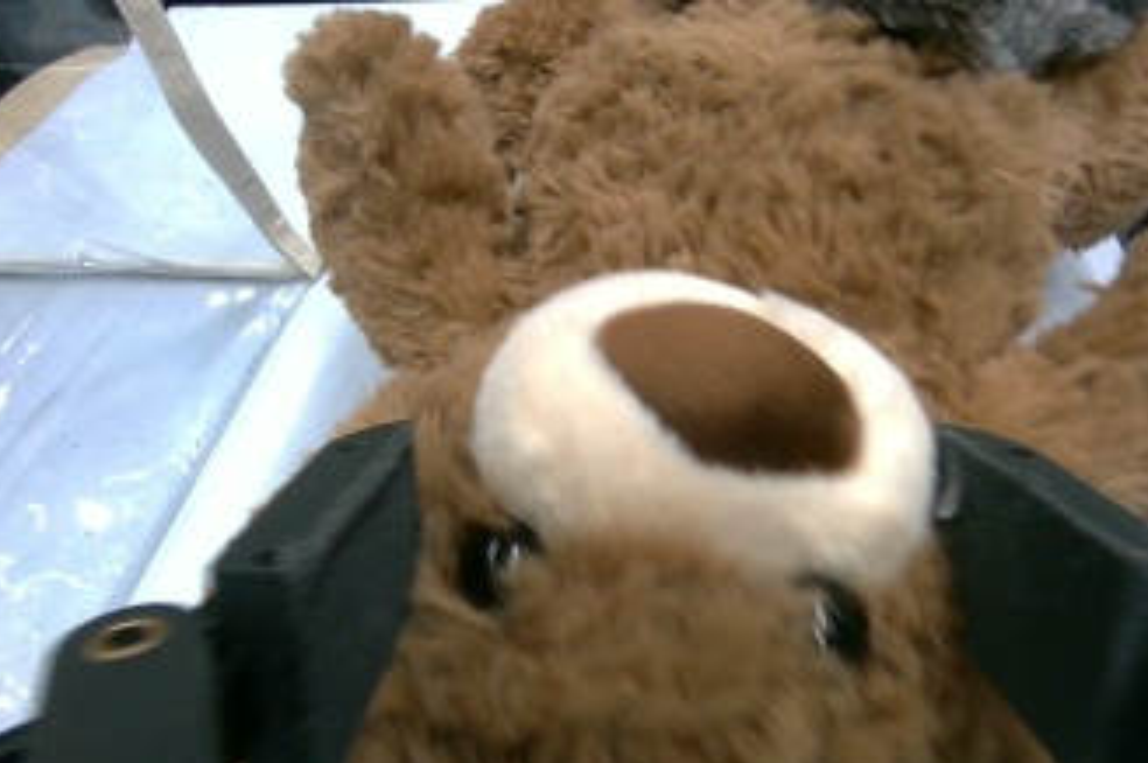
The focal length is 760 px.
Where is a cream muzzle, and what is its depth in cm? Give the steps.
Pixel: (708, 411)
Endpoints: (482, 385), (931, 456)
Span in pixels = √((931 − 482)² + (456 − 385)²) = 455 px
Physical span ≈ 5.7 cm
Depth = focal length × physical span ÷ span in pixels = 760 × 5.7 ÷ 455 = 9.5 cm
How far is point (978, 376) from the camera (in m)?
0.144
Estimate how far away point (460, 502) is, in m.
0.095
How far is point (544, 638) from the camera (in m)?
0.085
